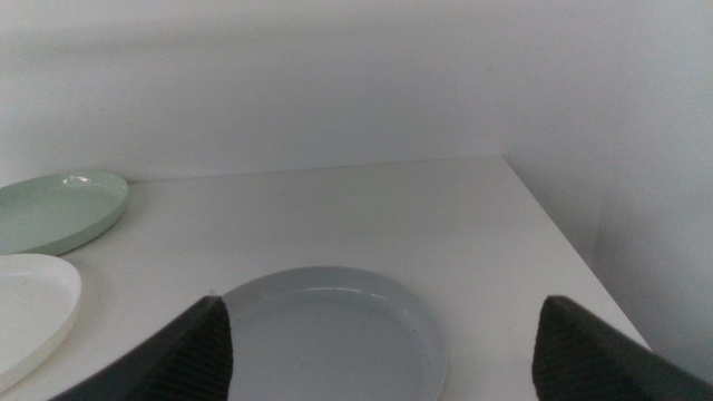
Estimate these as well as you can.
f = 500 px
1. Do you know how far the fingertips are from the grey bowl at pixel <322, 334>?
26.4 cm.
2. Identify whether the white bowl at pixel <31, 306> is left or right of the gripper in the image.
Left.
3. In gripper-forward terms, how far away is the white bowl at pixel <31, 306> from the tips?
26.2 cm.
